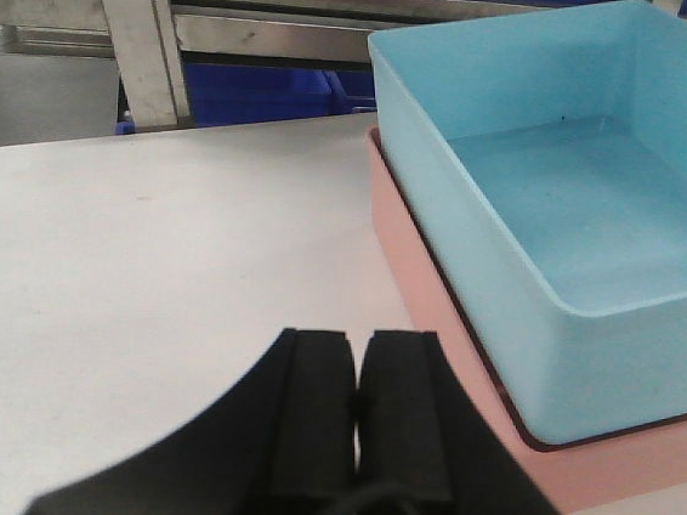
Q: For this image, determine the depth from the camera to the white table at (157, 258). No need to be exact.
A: 47 cm.
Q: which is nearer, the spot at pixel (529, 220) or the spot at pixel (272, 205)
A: The spot at pixel (529, 220).
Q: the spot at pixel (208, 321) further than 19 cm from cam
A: Yes.
